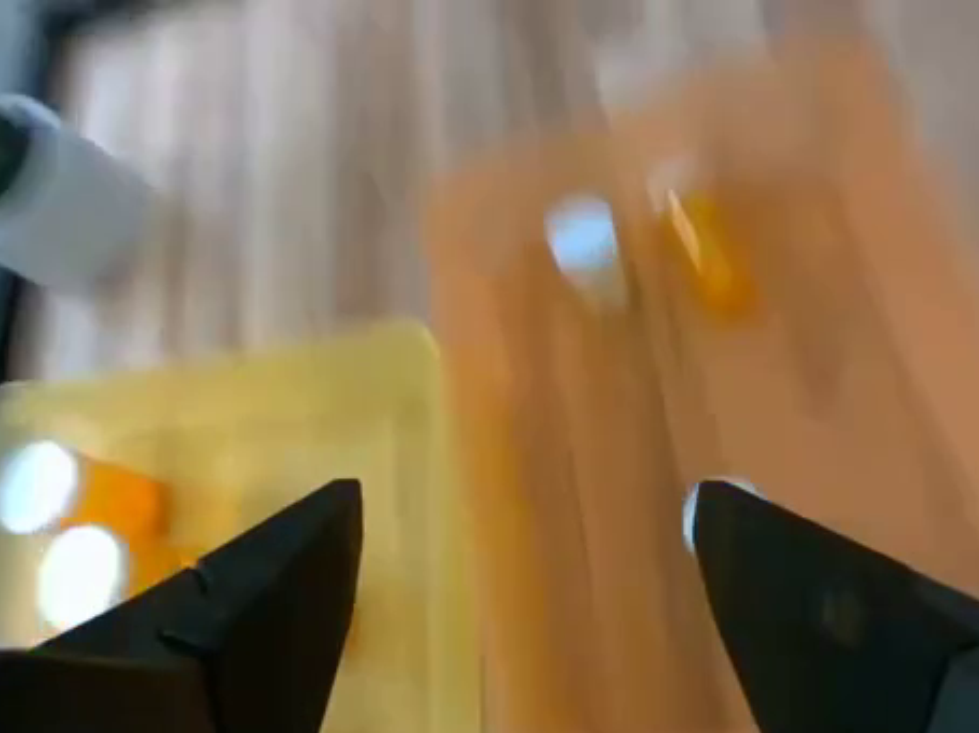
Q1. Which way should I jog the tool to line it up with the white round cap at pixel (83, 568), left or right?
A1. Left.

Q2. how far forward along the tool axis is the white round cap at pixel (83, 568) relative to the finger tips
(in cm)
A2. Around 16.5 cm.

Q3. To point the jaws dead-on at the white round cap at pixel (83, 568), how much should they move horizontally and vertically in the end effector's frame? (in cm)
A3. Left: 18.7 cm, then down: 12.2 cm.

